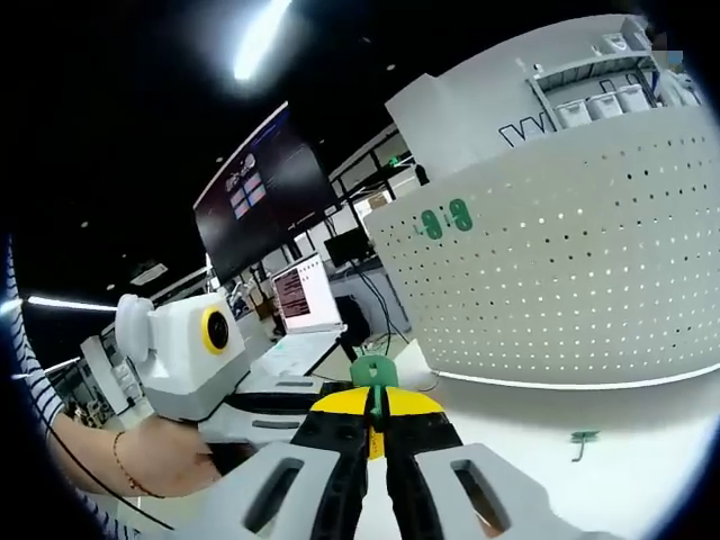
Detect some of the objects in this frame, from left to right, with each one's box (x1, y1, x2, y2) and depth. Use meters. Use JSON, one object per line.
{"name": "large black monitor", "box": [195, 104, 336, 282], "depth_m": 0.570}
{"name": "laptop", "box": [259, 253, 345, 376], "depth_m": 0.771}
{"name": "small black monitor", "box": [325, 227, 374, 268], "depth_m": 2.915}
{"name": "black office chair", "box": [335, 296, 370, 360], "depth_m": 2.673}

